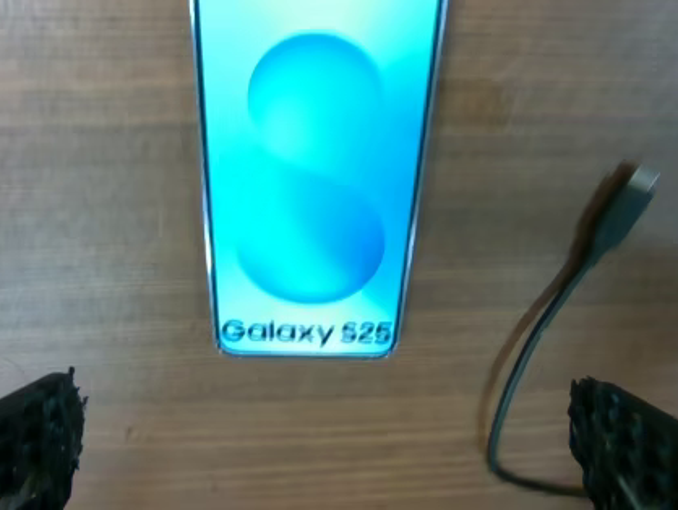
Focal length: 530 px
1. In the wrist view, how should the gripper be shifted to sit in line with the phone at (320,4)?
0.004 metres left / 0.062 metres up
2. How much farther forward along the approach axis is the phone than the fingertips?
0.084 metres
